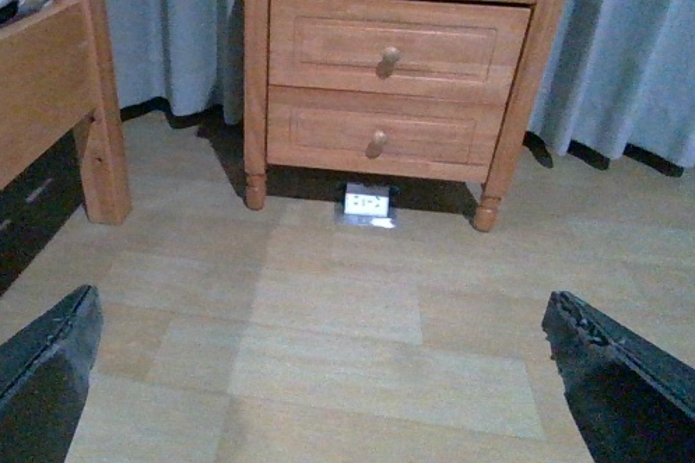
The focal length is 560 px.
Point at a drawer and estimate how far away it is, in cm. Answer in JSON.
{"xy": [378, 45], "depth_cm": 85.4}
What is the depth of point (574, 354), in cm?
9.2
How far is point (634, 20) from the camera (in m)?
1.062
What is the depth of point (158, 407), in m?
0.667
